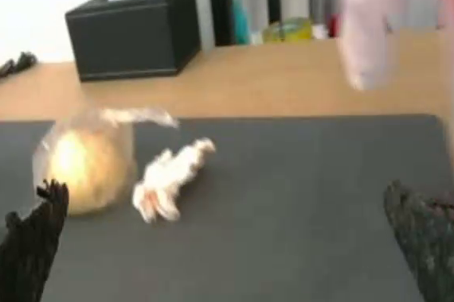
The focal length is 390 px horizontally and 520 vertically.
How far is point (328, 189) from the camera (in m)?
0.327
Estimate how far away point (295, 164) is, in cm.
36.3
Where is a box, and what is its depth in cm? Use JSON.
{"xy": [144, 36], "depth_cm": 60.9}
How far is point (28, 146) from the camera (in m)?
0.507
